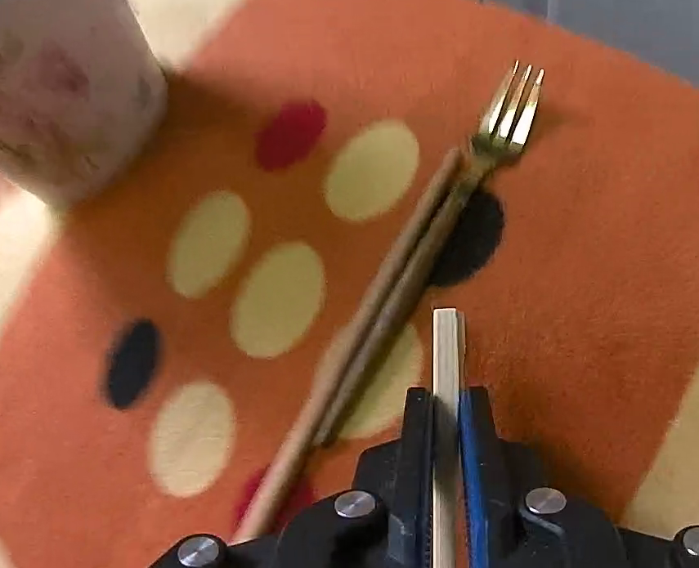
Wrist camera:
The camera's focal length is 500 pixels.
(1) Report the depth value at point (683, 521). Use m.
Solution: Maybe 0.109 meters.
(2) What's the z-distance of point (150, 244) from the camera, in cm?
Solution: About 19.4 centimeters.
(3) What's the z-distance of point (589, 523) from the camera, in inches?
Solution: 2.7 inches.
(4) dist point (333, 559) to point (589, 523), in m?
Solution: 0.041 meters or so.
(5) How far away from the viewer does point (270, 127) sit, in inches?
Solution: The depth is 7.8 inches.
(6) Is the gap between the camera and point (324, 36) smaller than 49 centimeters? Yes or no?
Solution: Yes
